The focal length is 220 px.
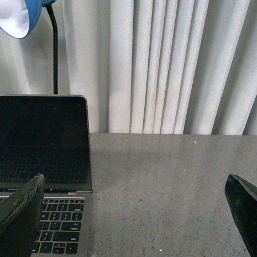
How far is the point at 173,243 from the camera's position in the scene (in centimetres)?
35.0

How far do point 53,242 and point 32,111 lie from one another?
0.664ft

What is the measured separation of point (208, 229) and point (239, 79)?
39.5cm

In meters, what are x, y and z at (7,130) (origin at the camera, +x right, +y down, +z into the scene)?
(-0.182, 0.003, 0.318)

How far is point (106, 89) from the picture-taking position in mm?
598

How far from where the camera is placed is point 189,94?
57.9 cm

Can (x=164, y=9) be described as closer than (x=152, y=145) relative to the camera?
Yes

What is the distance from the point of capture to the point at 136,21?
0.475 m

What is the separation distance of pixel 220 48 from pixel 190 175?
0.306 m

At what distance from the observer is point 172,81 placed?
0.558 m

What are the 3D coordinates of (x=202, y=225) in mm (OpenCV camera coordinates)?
(127, 167, 383)

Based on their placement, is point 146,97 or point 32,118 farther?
point 146,97

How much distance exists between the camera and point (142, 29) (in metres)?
0.479

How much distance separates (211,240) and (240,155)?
0.285m

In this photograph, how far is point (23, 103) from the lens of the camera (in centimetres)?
29.0

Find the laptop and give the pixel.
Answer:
(14, 157)

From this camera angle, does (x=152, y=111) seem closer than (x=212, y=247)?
No

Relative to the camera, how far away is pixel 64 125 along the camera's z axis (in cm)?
31.8
